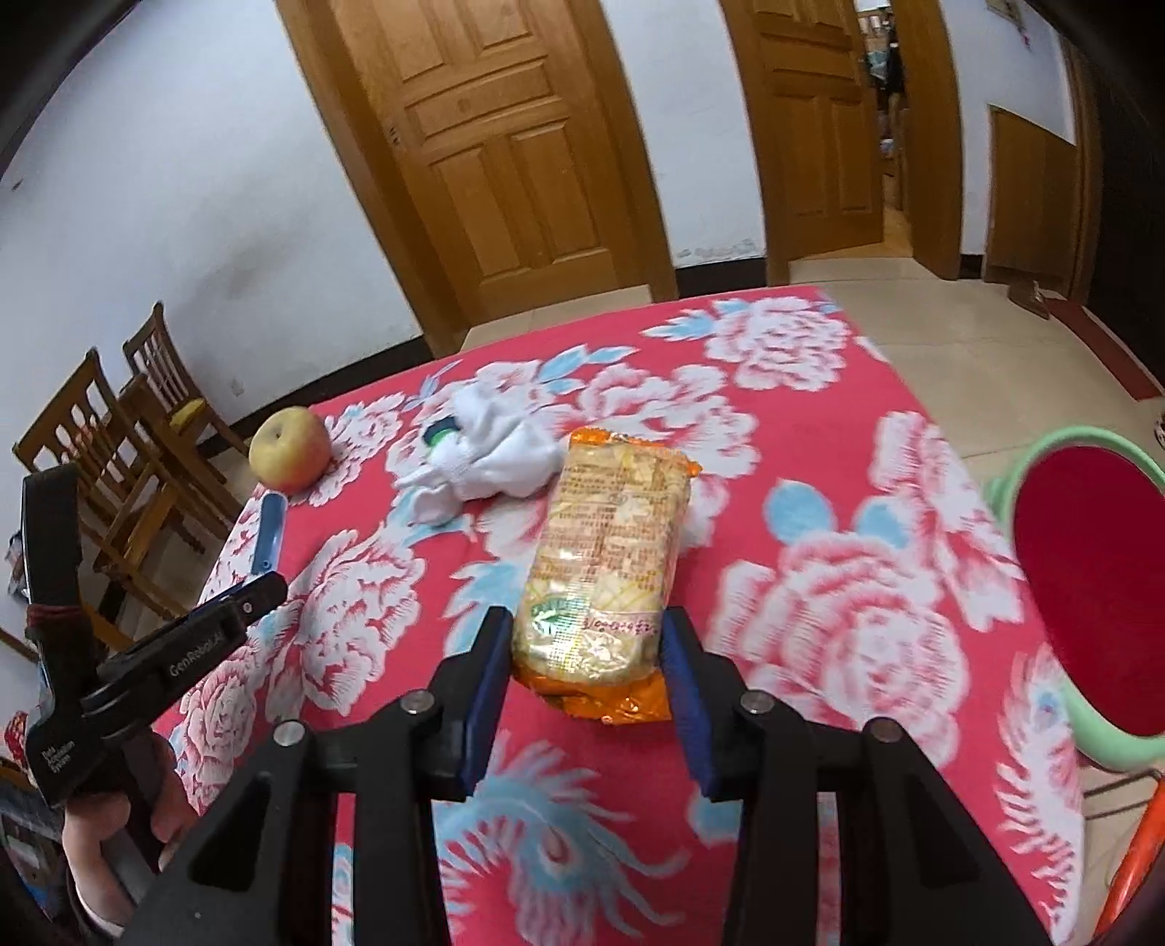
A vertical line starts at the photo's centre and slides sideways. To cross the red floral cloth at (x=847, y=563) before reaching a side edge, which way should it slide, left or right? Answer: right
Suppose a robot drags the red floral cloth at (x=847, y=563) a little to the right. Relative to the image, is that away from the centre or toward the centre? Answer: away from the centre
